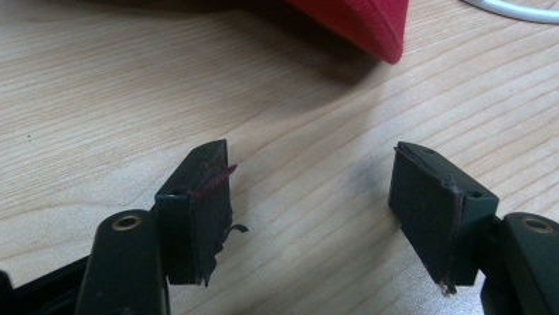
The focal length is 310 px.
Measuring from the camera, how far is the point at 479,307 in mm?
92

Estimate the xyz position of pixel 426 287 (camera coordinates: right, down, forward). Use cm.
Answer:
(4.6, 4.1, 9.5)

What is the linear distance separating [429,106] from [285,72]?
0.202ft

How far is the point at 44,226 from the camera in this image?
0.337 feet

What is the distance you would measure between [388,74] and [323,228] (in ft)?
0.243

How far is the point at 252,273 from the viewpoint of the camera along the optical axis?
3.80 inches

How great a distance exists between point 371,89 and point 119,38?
11.5 centimetres

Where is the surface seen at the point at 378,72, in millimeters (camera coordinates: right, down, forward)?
(43, -37, 132)

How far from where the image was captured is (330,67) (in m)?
0.133

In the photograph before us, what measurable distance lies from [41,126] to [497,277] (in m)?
0.153

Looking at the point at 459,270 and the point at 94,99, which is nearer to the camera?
the point at 459,270

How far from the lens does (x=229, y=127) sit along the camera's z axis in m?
0.119

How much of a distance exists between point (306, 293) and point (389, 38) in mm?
84

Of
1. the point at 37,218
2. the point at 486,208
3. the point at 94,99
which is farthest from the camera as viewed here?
the point at 94,99

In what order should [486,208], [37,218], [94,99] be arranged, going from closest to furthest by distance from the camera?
[486,208] → [37,218] → [94,99]

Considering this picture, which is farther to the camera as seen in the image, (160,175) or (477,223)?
(160,175)

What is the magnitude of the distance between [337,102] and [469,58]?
0.218ft

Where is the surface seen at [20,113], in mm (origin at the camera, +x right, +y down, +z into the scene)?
(-103, -17, 122)

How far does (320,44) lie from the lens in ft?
0.456

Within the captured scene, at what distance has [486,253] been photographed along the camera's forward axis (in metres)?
0.065

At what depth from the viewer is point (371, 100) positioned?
0.125m

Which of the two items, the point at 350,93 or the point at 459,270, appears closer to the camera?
the point at 459,270

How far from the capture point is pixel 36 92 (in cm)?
12.7
